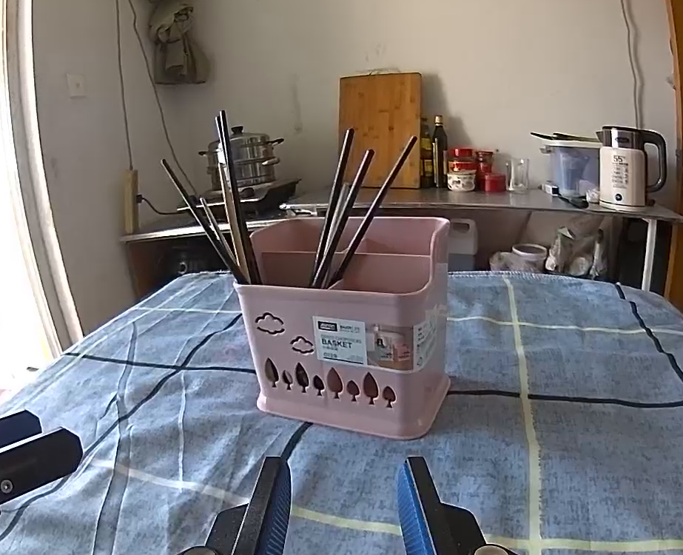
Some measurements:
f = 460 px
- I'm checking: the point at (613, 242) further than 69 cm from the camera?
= Yes.
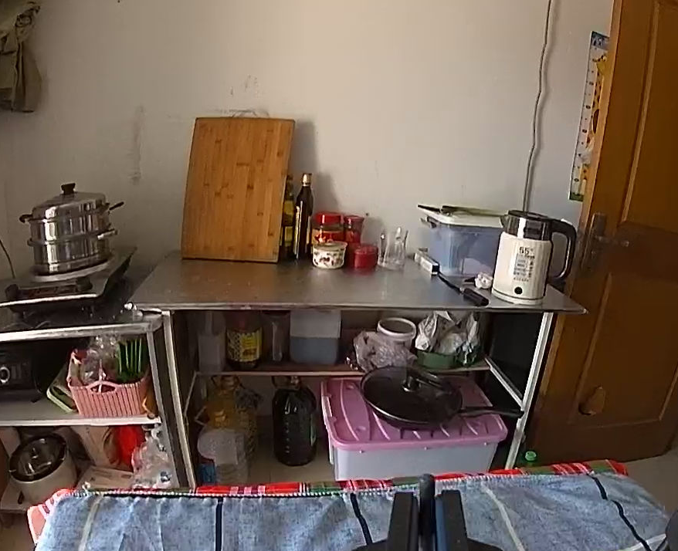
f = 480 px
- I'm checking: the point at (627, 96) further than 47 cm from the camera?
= Yes.
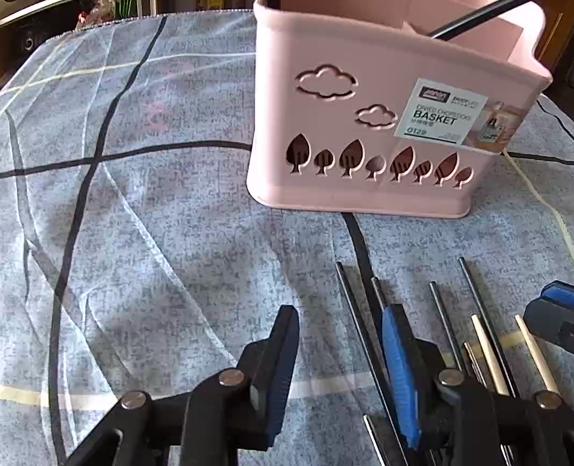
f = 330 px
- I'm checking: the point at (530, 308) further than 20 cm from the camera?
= No.
